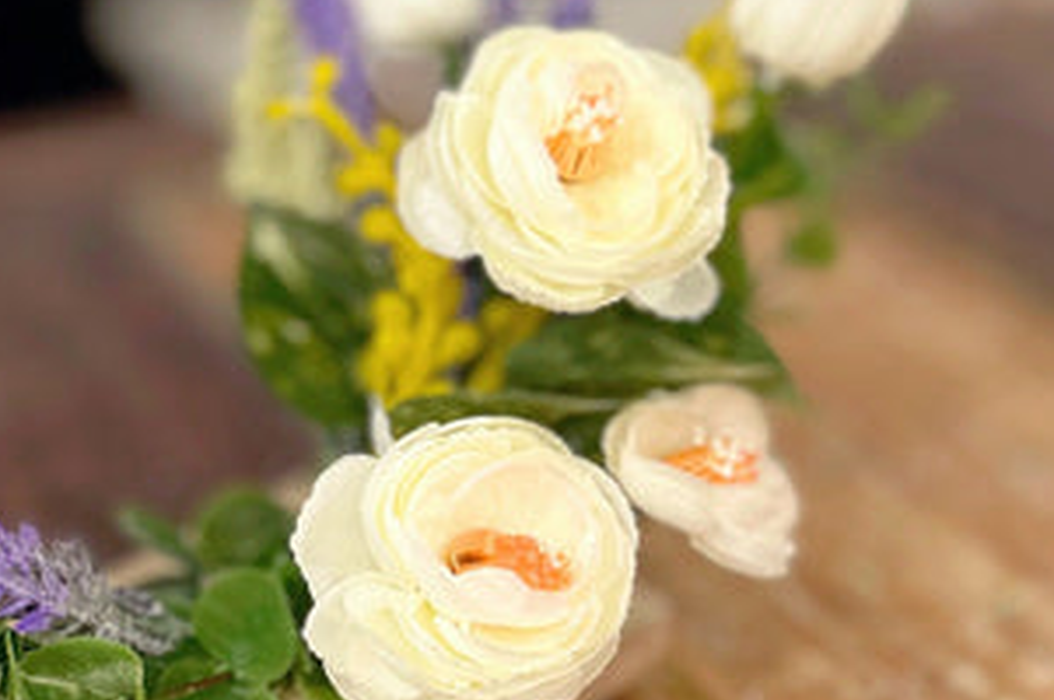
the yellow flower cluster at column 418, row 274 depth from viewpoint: 525mm.
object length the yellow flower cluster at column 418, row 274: 71mm.
